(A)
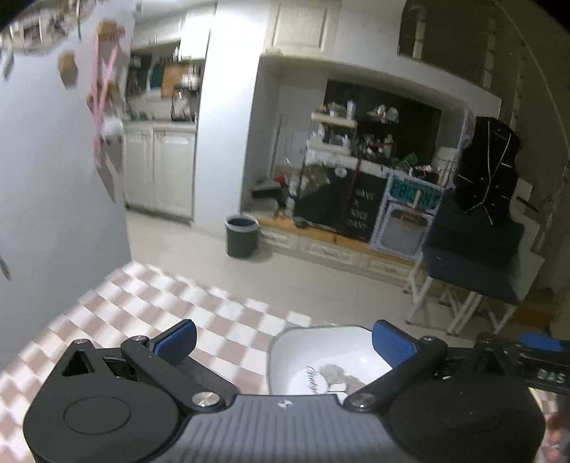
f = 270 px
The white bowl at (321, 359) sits 0.39 m from the camera.
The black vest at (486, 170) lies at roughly 1.27 m from the camera.
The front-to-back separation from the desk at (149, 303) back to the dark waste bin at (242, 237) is 1.40 m.
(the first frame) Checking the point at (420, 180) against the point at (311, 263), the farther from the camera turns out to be the point at (311, 263).
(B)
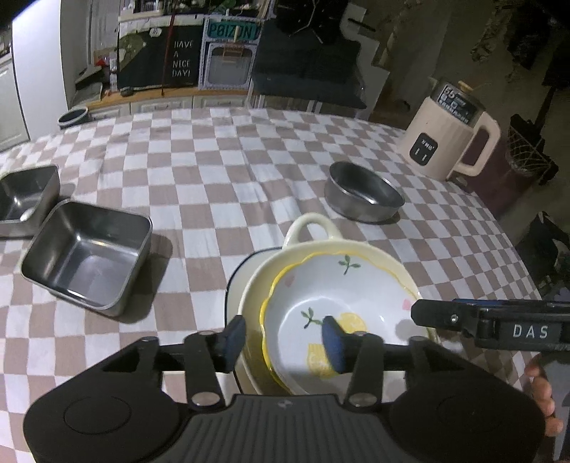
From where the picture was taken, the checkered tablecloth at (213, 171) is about 0.35 m away.
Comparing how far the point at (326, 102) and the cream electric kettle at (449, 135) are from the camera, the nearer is the cream electric kettle at (449, 135).
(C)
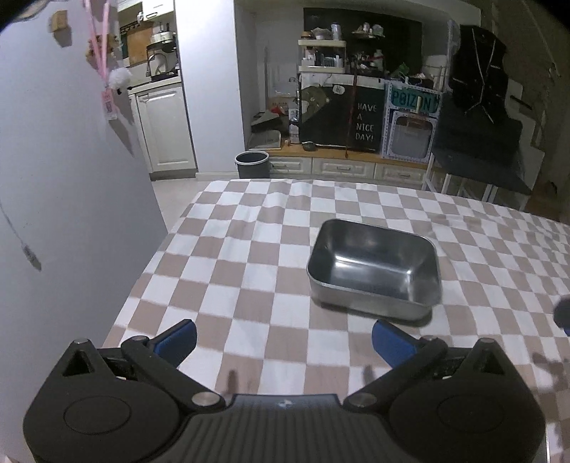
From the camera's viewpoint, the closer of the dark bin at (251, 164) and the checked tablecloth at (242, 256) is the checked tablecloth.
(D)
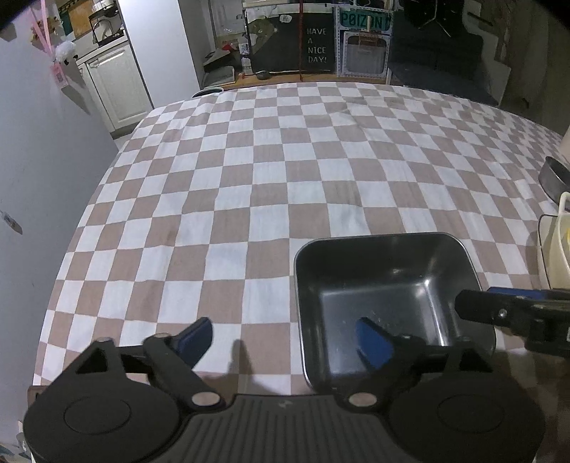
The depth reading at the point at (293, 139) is 0.33 m.
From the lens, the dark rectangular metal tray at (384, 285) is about 0.21 m away.
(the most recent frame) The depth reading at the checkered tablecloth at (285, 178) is 0.29 m.
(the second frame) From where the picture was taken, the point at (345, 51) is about 1.46 m away.
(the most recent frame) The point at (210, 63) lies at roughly 1.57 m from the camera.
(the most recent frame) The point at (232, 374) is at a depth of 0.18 m.
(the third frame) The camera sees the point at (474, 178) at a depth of 1.30 m.
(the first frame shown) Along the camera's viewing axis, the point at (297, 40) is 1.24 m out.
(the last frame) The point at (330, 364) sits 0.18 m from the camera.
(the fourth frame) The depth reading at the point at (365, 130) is 0.34 m.
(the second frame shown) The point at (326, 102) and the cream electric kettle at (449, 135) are 1.34 m apart.
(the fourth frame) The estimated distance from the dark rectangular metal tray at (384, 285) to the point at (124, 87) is 2.26 m.
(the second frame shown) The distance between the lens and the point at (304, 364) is 0.20 m.
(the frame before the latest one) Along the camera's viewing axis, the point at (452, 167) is 1.35 m out.
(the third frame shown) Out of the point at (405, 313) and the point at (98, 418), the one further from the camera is the point at (405, 313).
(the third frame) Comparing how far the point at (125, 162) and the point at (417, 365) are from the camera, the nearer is the point at (417, 365).
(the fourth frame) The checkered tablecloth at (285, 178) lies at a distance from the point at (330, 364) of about 0.20 m.
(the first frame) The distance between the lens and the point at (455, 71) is 1.09 m.
